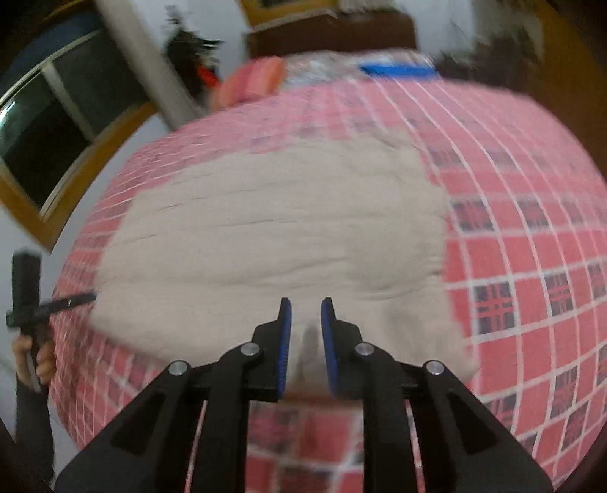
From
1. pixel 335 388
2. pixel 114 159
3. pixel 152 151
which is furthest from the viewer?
pixel 114 159

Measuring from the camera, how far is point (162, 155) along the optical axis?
508 millimetres

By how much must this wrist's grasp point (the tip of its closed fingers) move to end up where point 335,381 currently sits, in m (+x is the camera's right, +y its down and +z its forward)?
(0.010, 0.011, -0.056)

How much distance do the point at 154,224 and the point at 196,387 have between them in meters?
0.32

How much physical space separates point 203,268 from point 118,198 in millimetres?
483

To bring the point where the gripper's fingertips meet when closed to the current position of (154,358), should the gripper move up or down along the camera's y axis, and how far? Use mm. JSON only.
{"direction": "down", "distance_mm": 85}

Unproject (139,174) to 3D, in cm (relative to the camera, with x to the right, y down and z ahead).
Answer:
(-45.3, -20.4, 49.4)

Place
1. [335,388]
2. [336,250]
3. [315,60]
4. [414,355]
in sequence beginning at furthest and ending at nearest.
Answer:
1. [315,60]
2. [336,250]
3. [414,355]
4. [335,388]

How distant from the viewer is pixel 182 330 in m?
0.20

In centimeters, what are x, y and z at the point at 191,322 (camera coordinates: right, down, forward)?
(-11.1, 7.2, 20.2)

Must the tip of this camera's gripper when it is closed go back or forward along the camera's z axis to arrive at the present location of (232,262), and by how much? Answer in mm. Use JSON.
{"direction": "forward", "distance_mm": 99}

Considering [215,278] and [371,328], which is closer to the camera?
[371,328]

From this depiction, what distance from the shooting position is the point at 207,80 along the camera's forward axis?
69.52 inches

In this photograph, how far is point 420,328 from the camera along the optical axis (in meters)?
0.14

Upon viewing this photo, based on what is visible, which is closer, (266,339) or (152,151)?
(266,339)

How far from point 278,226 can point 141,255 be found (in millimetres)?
208

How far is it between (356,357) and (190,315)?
188 millimetres

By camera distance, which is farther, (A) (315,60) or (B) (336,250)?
(A) (315,60)

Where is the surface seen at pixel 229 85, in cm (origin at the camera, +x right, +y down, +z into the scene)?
(-45.9, -99.8, 111.2)

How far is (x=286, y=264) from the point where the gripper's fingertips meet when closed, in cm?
8.7

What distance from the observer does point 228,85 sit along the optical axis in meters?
1.12

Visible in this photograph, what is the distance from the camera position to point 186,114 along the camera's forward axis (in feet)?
5.47

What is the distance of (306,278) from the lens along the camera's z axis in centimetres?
19.8

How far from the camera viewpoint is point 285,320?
11.3cm

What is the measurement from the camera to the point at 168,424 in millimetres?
44

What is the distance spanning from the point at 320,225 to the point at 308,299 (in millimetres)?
76

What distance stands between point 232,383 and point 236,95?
1410mm
